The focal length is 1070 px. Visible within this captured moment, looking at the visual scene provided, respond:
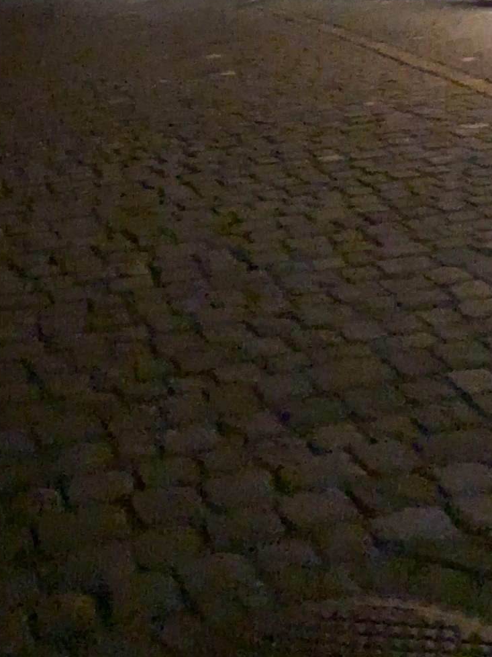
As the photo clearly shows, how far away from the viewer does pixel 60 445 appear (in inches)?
99.4

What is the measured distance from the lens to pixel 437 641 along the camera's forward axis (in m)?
1.88

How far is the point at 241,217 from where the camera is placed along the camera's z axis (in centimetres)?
402

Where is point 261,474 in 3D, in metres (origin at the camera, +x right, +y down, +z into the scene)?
(0.03, 0.31, 2.36)

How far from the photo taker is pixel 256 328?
3076 mm

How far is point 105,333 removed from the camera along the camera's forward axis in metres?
3.09

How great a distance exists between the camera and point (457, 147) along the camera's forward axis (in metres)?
4.79

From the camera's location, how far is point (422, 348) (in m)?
2.91

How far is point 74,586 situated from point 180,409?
2.26ft

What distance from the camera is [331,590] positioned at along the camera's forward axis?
6.56 feet

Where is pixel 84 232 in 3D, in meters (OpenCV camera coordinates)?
(-0.60, -0.35, 3.94)

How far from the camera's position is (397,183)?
14.2ft

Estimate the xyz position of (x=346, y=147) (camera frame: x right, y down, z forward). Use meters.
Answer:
(0.47, -0.84, 4.91)
